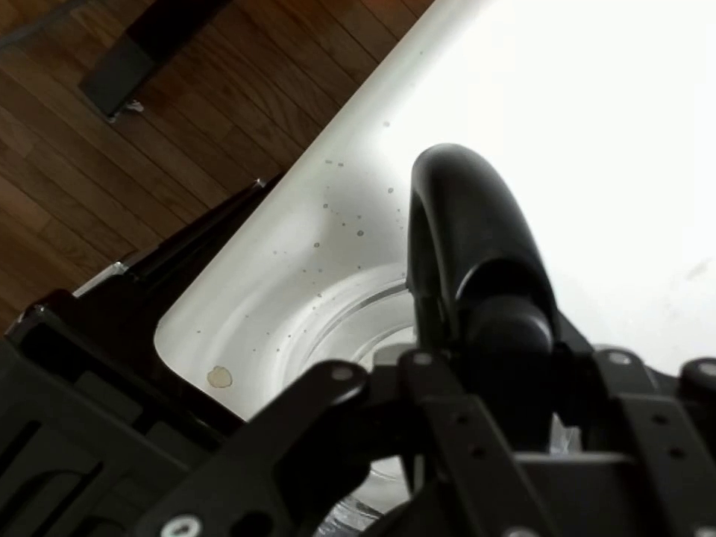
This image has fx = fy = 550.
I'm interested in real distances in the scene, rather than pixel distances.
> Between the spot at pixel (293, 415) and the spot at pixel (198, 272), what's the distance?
approx. 0.377 metres
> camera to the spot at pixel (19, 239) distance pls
approx. 1.248 metres
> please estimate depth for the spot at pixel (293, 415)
approx. 0.105 metres
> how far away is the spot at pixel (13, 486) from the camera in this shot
approx. 0.303 metres
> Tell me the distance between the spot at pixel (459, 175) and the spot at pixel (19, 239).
approx. 1.322 metres
